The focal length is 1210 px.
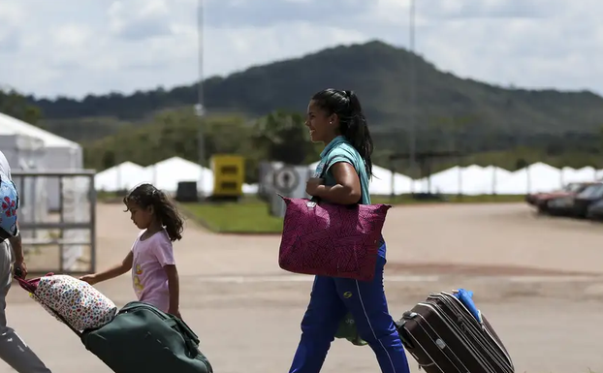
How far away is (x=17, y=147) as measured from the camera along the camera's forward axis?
75.2 ft

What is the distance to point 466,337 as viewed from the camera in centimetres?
650

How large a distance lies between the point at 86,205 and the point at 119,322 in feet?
55.1

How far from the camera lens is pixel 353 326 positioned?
6.38 m

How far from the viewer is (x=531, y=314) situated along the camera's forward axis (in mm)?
13270

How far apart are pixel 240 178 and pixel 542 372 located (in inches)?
1982

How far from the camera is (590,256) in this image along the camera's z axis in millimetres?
23448

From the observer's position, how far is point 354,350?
10.4m

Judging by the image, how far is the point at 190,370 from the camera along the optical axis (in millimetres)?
6274

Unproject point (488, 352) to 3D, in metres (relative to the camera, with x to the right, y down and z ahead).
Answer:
(1.00, 0.89, 6.52)

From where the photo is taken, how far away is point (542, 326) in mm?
12141

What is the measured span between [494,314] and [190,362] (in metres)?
7.52

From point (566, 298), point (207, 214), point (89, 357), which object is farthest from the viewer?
point (207, 214)

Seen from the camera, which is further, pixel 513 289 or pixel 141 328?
pixel 513 289

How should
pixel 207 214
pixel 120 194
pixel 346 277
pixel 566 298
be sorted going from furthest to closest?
pixel 120 194 > pixel 207 214 > pixel 566 298 > pixel 346 277

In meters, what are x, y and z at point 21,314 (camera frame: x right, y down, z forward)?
(-3.01, 1.38, 12.91)

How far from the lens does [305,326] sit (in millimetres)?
6321

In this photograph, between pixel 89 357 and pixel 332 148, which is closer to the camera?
pixel 332 148

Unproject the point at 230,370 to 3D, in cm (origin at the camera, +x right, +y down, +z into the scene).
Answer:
(-56, 144, 943)

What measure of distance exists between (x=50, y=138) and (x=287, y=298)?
24628mm

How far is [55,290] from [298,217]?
4.37ft

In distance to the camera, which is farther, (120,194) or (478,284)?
(120,194)

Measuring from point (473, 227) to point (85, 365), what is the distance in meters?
26.9
